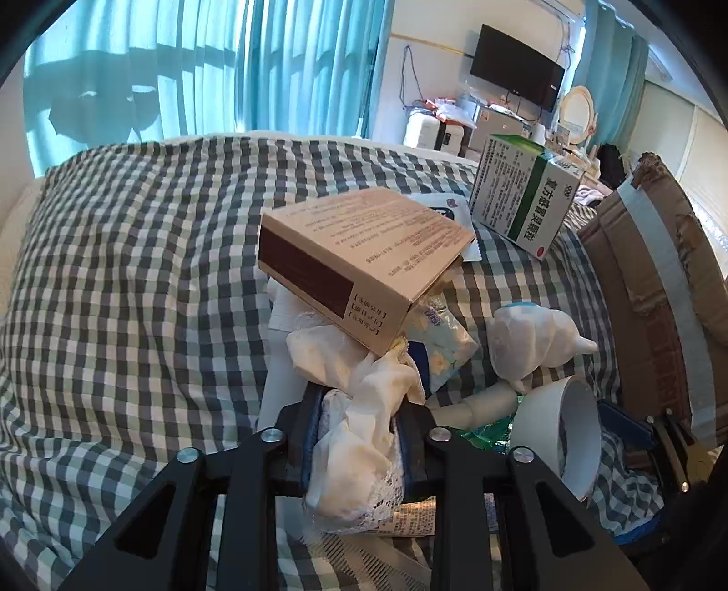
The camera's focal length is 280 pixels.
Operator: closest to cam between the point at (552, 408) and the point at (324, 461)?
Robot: The point at (324, 461)
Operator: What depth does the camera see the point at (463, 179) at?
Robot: About 26.9 centimetres
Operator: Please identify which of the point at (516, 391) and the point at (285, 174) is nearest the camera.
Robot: The point at (516, 391)
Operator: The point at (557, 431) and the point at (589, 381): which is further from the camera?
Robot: The point at (589, 381)
